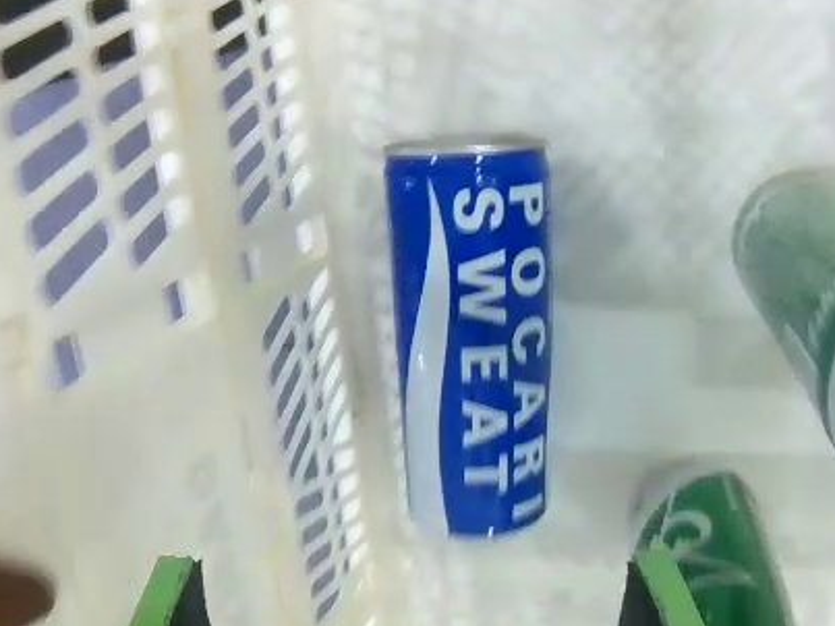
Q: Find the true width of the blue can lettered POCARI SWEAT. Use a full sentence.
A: To grasp the blue can lettered POCARI SWEAT, the gripper must open about 1.8 in.
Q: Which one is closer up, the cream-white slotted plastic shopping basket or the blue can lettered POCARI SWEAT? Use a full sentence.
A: When the cream-white slotted plastic shopping basket and the blue can lettered POCARI SWEAT are compared by distance to the camera, the closer is the cream-white slotted plastic shopping basket.
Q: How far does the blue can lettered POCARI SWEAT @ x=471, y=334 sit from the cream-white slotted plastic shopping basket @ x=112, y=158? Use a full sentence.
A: Taking depth into account, the cream-white slotted plastic shopping basket and the blue can lettered POCARI SWEAT are 4.2 in apart.
